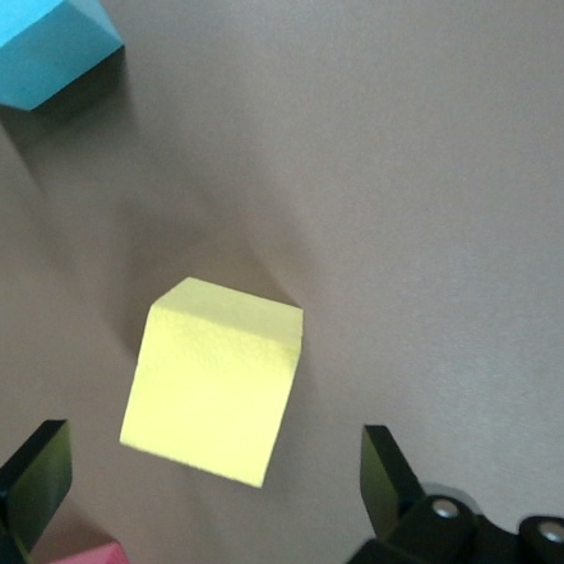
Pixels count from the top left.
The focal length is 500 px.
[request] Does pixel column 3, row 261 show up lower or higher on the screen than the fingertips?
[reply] higher
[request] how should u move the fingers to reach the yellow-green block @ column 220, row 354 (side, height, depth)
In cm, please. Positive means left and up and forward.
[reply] (+0.0, +2.7, +2.2)
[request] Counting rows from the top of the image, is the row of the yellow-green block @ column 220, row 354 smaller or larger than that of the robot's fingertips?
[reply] smaller
